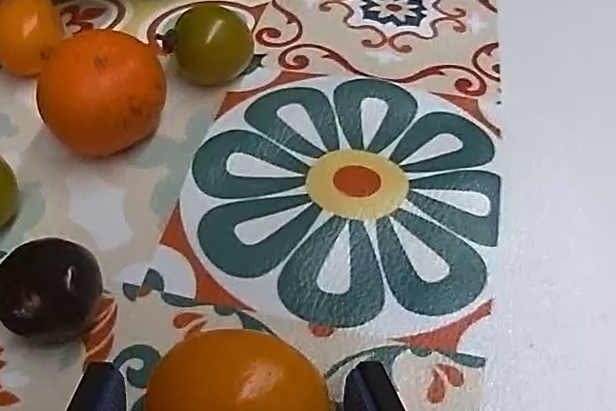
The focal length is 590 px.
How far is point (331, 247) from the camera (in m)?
0.15
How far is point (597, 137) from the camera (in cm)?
16.7
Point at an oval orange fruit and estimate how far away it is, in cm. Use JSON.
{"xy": [236, 405], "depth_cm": 10.9}
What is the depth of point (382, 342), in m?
0.14
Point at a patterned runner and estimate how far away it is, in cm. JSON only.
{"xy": [360, 172], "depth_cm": 16.8}
